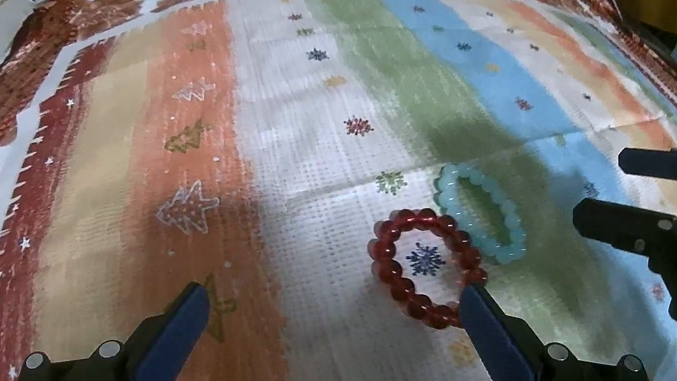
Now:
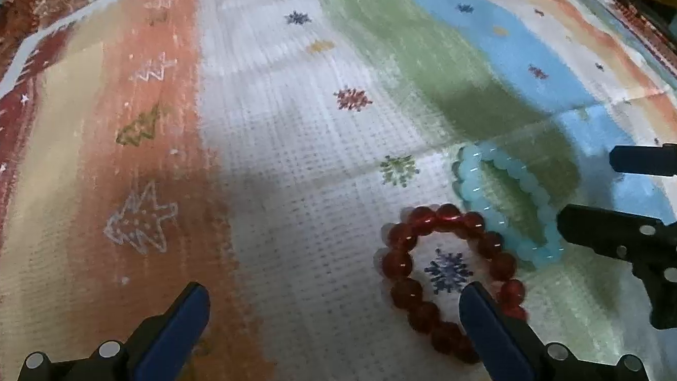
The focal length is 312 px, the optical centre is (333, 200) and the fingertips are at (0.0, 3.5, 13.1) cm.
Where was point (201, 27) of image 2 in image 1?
[236, 57]
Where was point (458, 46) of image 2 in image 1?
[452, 83]
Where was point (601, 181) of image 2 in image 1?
[569, 197]
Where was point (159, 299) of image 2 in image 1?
[201, 269]
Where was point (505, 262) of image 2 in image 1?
[472, 255]
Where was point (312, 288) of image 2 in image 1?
[320, 265]
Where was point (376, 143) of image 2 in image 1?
[375, 162]
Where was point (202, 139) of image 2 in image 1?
[238, 151]
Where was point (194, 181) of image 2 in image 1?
[232, 183]
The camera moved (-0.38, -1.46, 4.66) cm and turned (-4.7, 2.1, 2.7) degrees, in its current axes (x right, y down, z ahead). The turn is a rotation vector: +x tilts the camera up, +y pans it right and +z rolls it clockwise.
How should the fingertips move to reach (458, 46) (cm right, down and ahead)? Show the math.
Match in image 1: (452, 83)
Lens distortion: too large to triangulate
Depth ≈ 22.8 cm
Right of the camera ≈ 10.7 cm
Down from the camera ≈ -13.1 cm
From the fingertips = (right, down, depth) − fingertips = (10.7, -13.1, 22.8) − (0.0, 3.5, 13.1) = (10.7, -16.6, 9.7) cm
Would the fingertips close on that exact spot? no
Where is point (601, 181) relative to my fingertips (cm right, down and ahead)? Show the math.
Match in image 1: (569, 197)
Lens distortion: too large to triangulate
Depth ≈ 16.5 cm
Right of the camera ≈ 19.6 cm
Down from the camera ≈ -1.4 cm
From the fingertips = (right, down, depth) − fingertips = (19.6, -1.4, 16.5) − (0.0, 3.5, 13.1) = (19.6, -4.9, 3.4) cm
Would the fingertips close on that exact spot? no
